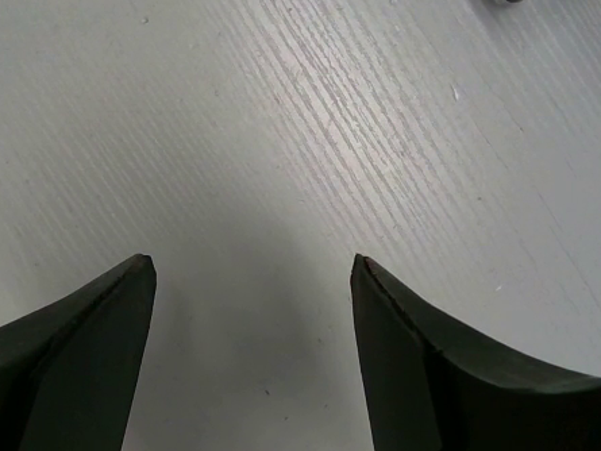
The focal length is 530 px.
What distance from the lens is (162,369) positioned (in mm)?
222

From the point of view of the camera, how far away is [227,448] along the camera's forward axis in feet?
0.74

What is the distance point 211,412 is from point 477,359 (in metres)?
0.17

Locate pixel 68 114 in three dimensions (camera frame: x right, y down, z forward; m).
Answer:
(-0.095, -0.046, 0.210)

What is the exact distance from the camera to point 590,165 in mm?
222

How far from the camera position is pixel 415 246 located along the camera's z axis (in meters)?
0.22

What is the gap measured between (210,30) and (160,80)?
29mm

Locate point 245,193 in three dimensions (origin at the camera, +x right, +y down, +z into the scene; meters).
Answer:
(-0.023, -0.013, 0.217)

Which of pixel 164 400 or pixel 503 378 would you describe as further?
pixel 164 400

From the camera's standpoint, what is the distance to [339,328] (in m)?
0.22

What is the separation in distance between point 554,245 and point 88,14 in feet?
0.70

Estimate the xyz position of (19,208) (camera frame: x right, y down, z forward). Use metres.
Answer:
(-0.117, -0.007, 0.213)

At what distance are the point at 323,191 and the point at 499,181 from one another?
73 mm

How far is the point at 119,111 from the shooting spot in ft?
0.69

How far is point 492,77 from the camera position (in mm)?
217

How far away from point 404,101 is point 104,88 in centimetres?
12.2

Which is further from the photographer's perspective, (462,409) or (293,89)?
(293,89)

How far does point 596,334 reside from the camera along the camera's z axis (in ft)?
0.75

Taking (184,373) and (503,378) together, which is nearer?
(503,378)

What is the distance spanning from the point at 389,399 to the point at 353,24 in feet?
0.51

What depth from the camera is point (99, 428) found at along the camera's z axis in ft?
0.34
